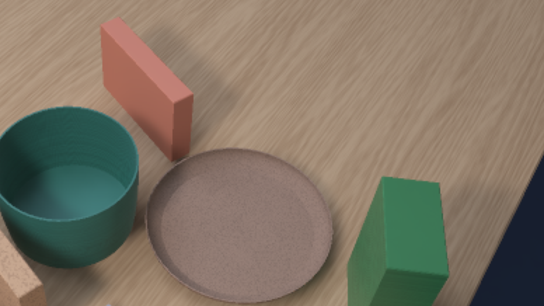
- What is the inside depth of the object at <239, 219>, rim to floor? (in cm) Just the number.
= 1.3
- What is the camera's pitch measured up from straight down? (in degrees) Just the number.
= 41
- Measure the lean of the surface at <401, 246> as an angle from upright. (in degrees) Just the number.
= 90
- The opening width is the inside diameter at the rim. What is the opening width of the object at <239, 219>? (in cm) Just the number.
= 15.5
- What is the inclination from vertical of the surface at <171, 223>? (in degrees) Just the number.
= 90
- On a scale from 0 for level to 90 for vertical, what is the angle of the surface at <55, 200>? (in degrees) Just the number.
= 0
